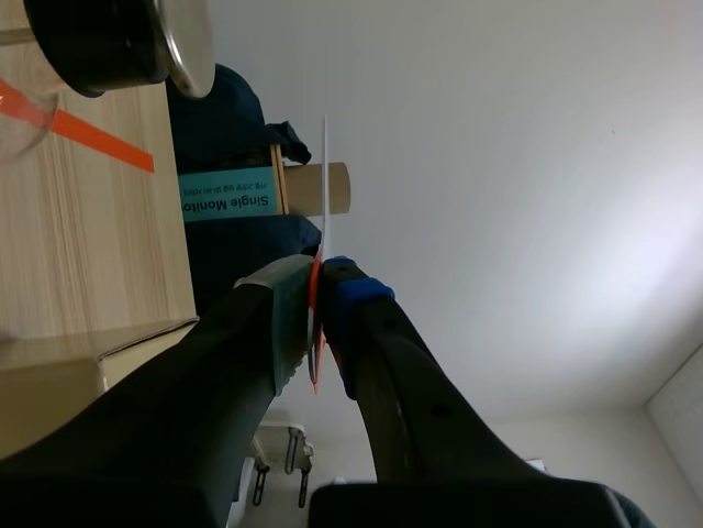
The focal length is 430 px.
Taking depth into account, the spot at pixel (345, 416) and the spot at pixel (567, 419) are 1.32 m apart.
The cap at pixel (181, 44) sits 0.13 m from the camera.
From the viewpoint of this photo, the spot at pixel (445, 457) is 0.06 m away.
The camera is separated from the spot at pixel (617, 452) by 2.38 m.
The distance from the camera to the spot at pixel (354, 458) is 2.57 m.
